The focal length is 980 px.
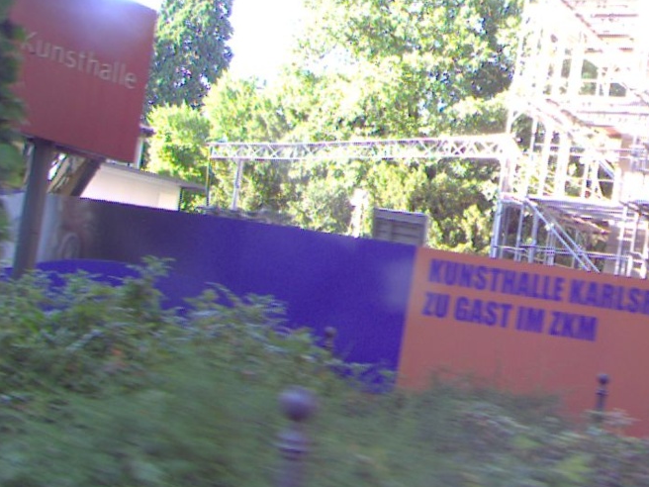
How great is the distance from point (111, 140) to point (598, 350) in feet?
15.8

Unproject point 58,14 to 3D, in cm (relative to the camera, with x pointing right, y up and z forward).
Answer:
(-215, 184, 896)

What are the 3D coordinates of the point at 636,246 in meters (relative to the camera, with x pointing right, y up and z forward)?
(5.94, -0.05, 17.97)

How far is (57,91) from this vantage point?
29.5 feet

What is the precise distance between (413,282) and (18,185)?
18.1ft

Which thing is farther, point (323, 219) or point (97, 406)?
point (323, 219)

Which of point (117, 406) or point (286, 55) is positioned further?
point (286, 55)

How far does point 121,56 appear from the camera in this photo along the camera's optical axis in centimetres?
946

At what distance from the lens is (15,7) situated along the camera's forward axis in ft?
14.9

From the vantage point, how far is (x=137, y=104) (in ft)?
31.5

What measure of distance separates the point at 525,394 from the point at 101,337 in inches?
170

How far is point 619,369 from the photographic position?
8.83 meters

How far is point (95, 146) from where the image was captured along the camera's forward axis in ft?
30.6

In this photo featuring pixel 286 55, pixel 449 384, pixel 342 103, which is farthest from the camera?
pixel 286 55

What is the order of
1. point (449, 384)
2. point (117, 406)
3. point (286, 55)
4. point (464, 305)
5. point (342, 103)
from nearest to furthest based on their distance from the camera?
1. point (117, 406)
2. point (449, 384)
3. point (464, 305)
4. point (342, 103)
5. point (286, 55)

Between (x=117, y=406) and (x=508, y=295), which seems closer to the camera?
(x=117, y=406)

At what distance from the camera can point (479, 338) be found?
9.39 meters

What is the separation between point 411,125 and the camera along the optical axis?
5412 centimetres

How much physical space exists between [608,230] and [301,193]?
26.7 meters

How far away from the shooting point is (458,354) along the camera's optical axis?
9415 mm

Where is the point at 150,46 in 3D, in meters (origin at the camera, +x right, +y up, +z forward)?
(-1.53, 1.74, 9.65)

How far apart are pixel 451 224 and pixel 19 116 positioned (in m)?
39.3

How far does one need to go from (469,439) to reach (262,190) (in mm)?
43153
